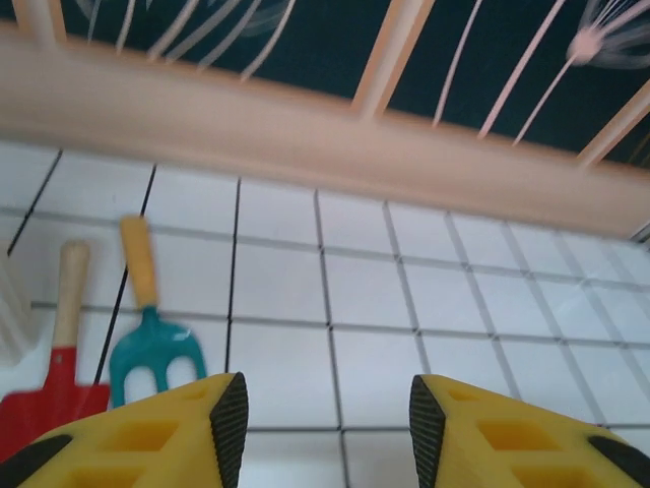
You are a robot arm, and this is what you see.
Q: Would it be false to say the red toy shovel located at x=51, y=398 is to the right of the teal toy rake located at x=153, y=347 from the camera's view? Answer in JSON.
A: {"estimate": "yes"}
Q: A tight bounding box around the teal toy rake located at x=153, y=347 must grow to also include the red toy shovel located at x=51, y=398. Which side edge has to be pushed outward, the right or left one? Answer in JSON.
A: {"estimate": "left"}
